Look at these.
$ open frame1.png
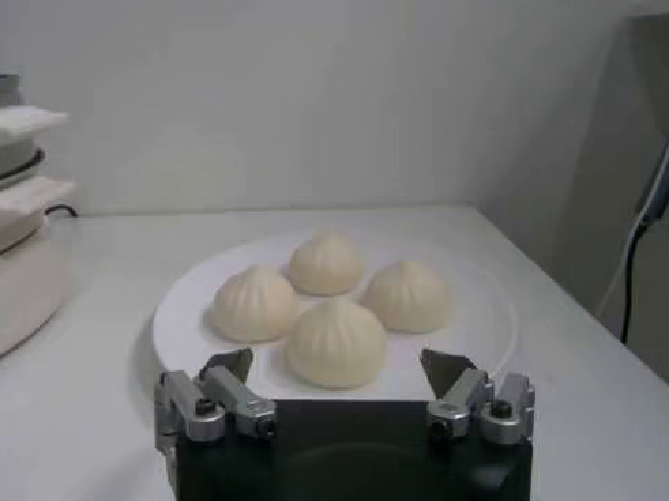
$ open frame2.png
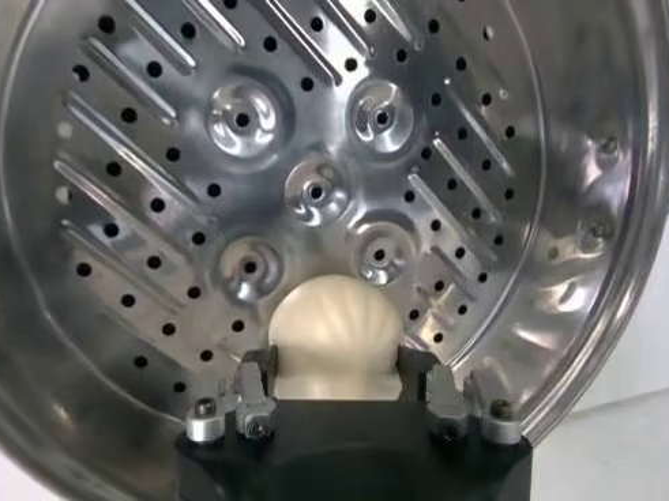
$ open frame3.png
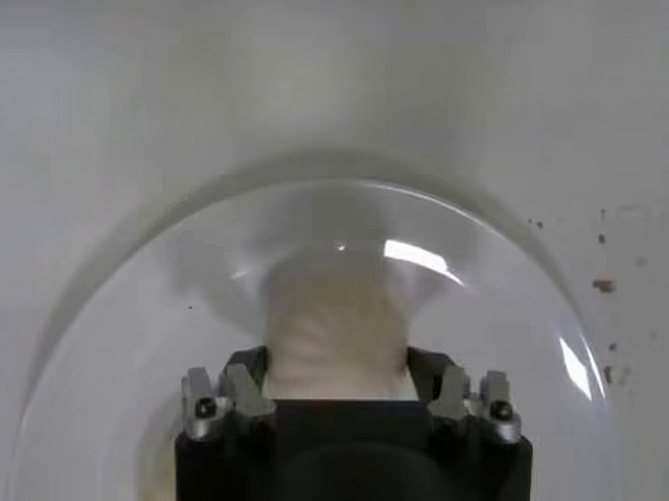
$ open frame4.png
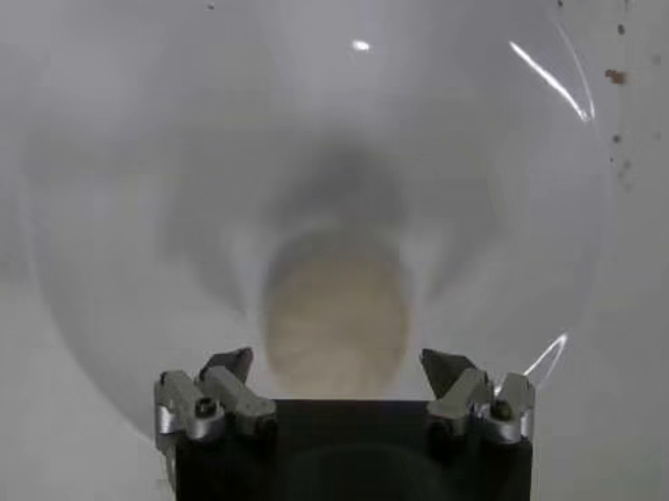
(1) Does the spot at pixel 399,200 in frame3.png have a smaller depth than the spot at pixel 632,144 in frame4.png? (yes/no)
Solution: Yes.
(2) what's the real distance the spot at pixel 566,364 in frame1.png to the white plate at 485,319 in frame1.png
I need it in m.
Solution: 0.080
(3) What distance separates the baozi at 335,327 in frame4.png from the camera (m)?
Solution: 0.264
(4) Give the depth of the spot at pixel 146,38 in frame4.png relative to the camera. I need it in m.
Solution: 0.233
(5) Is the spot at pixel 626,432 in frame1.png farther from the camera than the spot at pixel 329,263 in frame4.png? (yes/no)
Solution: Yes.
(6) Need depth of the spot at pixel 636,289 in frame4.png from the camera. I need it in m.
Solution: 0.298
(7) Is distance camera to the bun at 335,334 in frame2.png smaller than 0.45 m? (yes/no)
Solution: Yes.
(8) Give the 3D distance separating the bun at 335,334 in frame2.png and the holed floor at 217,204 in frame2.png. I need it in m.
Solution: 0.085
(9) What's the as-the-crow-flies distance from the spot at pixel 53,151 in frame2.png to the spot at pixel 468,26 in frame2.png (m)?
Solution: 0.209
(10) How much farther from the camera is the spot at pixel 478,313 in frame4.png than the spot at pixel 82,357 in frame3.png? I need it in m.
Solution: 0.056
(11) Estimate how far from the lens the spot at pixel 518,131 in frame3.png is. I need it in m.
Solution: 0.276
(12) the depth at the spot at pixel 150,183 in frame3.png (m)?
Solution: 0.237
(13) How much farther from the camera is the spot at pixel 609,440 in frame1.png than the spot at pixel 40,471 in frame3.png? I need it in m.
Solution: 0.108
